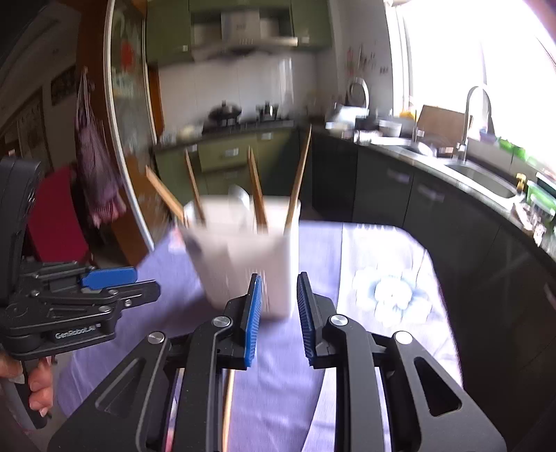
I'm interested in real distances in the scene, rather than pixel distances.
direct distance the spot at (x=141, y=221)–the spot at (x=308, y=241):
1230 mm
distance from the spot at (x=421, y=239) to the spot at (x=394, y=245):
442 mm
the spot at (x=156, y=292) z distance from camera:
155 mm
